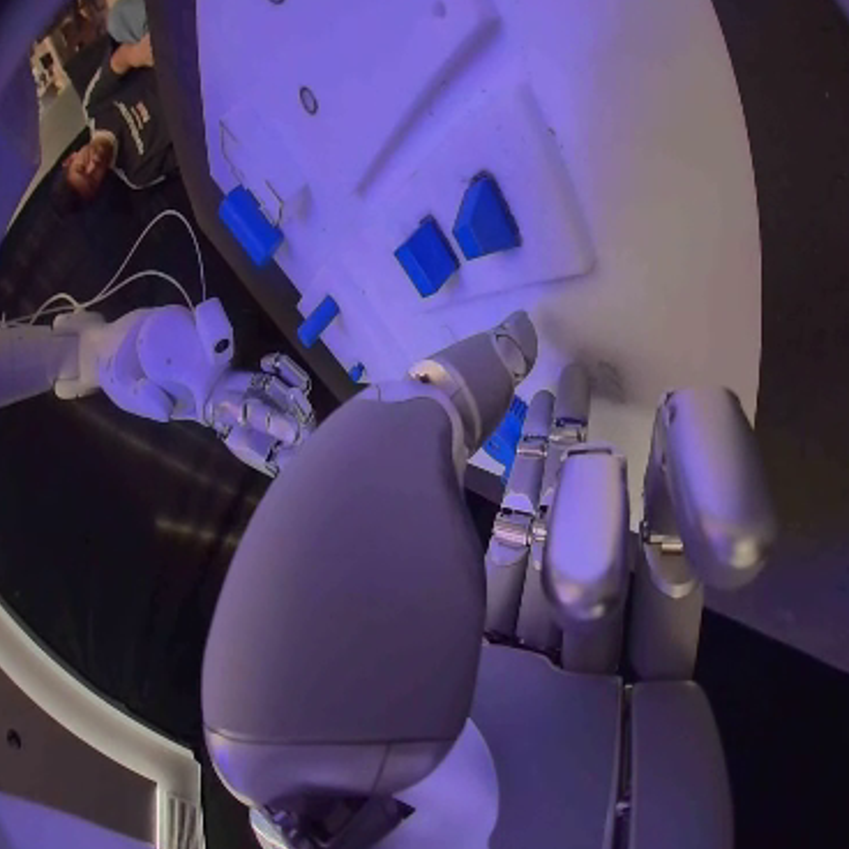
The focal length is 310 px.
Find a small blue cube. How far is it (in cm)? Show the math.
Pixel: (427, 257)
Edge pixels: (413, 233), (443, 282)
Size in the image = sqrt((443 - 413)^2 + (282 - 233)^2) = 57 px
True size: about 2.2 cm
Depth = focal length * true size / size in the image = 310 * 2.2 / 57 = 12.0 cm
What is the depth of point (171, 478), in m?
0.74
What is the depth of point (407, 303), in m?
0.20
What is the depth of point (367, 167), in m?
0.12
